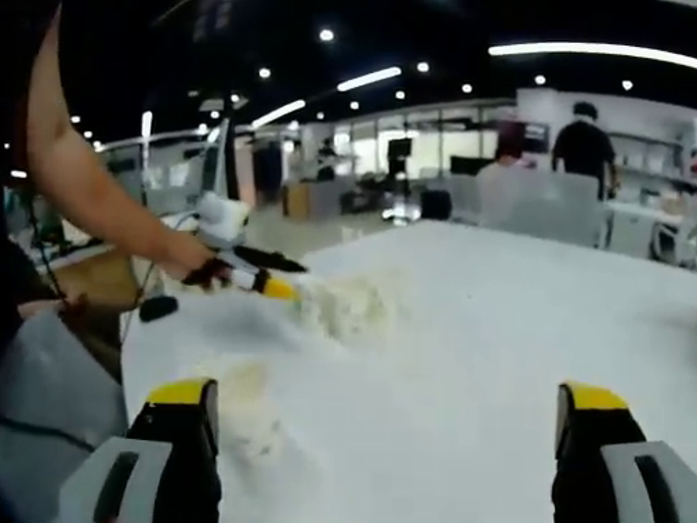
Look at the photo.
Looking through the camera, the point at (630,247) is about 163.5 cm away.
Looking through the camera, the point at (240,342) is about 43.0 cm away.
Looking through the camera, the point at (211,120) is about 503.7 cm away.
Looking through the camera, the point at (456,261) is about 72.7 cm away.
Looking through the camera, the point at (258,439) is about 21.2 cm away.
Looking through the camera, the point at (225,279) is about 40.4 cm away.
